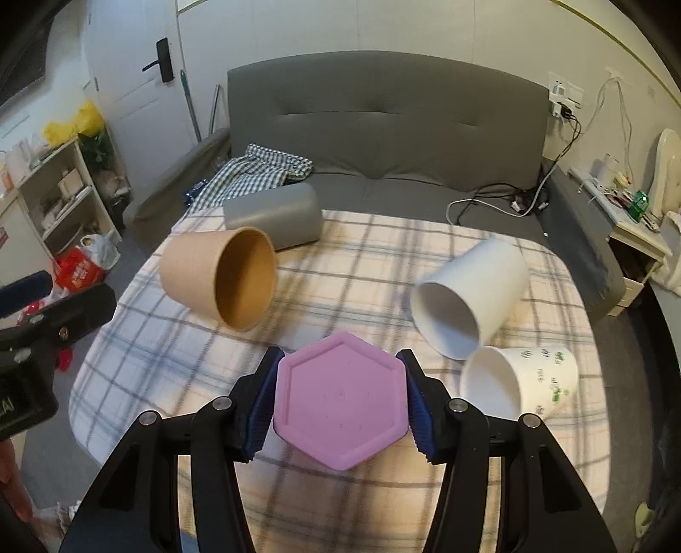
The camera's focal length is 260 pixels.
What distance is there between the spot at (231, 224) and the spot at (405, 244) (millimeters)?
196
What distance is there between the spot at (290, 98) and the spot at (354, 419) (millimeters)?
959
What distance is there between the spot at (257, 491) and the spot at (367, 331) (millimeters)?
162
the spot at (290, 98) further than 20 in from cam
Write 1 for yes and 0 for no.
1
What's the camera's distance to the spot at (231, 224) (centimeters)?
24.5
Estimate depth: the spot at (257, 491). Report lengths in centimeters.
13.7
